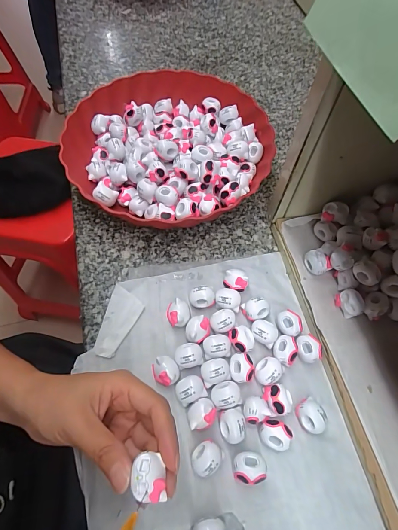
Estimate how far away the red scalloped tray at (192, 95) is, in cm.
38.8
